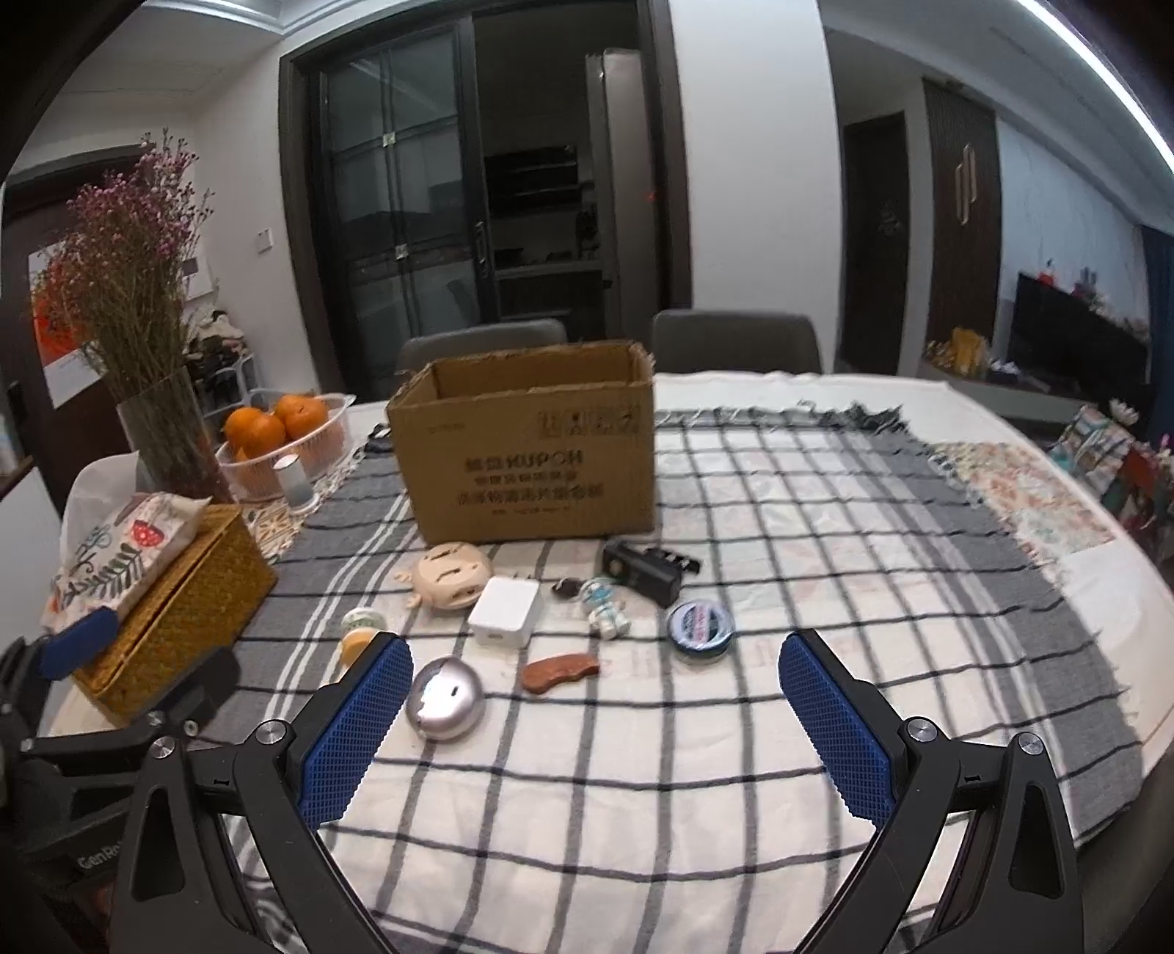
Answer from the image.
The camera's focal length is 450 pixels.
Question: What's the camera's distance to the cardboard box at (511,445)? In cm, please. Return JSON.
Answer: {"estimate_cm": 37.1}

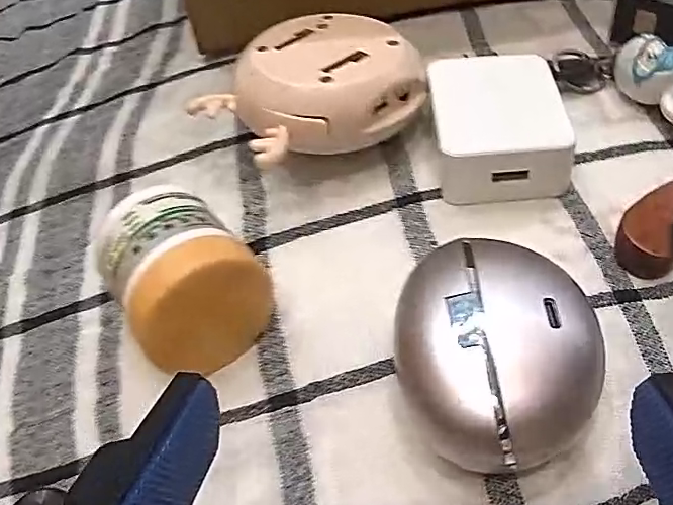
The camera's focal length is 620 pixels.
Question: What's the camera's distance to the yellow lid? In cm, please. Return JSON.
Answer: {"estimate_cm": 14.8}

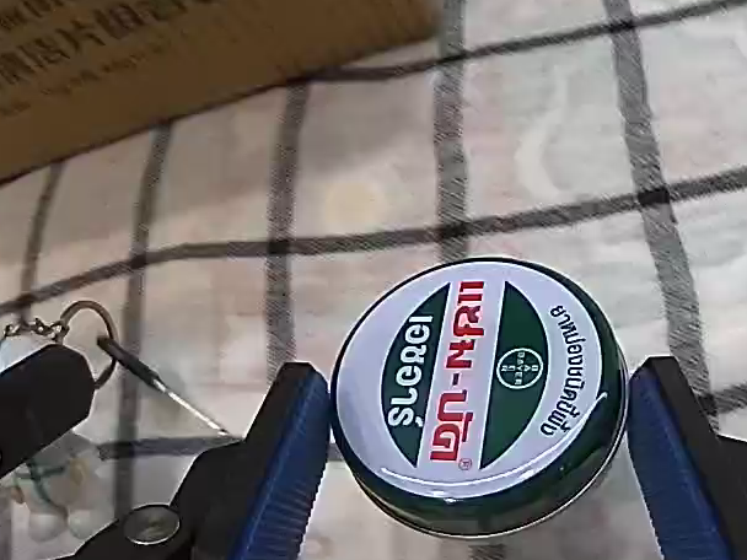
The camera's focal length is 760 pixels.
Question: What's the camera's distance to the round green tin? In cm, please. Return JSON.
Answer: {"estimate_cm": 11.1}

